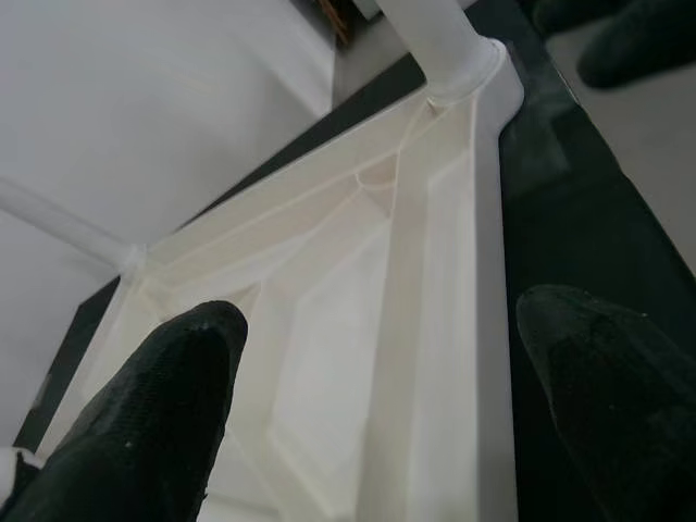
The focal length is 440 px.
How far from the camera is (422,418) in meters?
0.182

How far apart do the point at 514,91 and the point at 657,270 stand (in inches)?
5.68

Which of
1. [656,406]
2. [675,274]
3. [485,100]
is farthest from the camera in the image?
[485,100]

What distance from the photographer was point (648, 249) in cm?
19.3

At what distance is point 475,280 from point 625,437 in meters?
0.131

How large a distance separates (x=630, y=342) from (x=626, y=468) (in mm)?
18

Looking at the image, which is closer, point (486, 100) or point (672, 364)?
point (672, 364)

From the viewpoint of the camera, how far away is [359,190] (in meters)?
0.330

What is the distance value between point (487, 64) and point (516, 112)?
3.6 cm

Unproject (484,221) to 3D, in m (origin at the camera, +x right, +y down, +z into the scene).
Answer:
(0.065, -0.019, 0.218)

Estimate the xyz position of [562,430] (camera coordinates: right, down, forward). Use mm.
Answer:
(39, 32, 82)

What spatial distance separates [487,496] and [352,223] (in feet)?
0.692

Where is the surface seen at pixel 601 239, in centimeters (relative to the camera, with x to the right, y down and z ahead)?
(11.8, -0.9, 20.9)

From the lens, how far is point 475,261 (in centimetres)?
19.9

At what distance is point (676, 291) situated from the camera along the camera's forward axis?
0.178 metres

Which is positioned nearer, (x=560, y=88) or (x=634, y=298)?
(x=634, y=298)

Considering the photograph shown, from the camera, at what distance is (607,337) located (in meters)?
0.071

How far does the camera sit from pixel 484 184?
0.233 m

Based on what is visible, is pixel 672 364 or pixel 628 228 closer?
pixel 672 364

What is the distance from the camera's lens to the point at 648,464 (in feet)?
0.200

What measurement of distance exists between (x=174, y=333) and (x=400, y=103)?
27.2cm

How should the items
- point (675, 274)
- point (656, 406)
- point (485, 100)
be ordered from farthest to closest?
point (485, 100) → point (675, 274) → point (656, 406)

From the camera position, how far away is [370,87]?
1.612 ft
